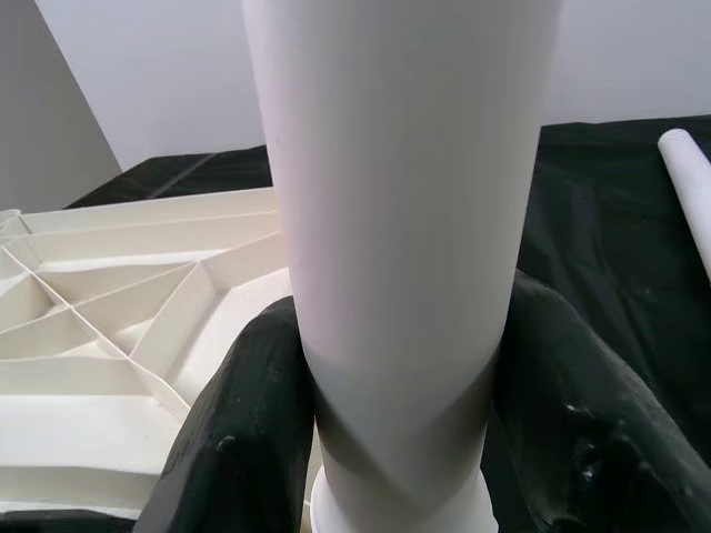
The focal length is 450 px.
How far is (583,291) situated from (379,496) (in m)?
0.299

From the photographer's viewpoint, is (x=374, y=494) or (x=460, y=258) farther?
(x=374, y=494)

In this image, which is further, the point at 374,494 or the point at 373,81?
the point at 374,494

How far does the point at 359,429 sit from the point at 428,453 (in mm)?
12

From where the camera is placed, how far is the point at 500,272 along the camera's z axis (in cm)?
6.1

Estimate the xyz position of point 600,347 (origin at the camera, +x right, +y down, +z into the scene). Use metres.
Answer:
(0.035, 0.012, 0.064)

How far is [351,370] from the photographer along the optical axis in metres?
0.065

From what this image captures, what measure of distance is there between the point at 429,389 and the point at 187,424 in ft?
0.113

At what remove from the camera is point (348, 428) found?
0.072 meters

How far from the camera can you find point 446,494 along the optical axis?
0.079m

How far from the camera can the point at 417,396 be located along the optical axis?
6.5cm

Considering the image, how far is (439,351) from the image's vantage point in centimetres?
6.2

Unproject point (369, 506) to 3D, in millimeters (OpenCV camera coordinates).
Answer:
(2, 44, 80)

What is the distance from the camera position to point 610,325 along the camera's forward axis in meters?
0.297

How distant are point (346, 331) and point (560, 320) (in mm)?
32

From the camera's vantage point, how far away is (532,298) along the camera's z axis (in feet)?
0.236

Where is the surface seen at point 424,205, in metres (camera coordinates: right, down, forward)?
(0.008, -0.007, 0.053)

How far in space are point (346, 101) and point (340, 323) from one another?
2.9 centimetres

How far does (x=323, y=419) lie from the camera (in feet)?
0.247
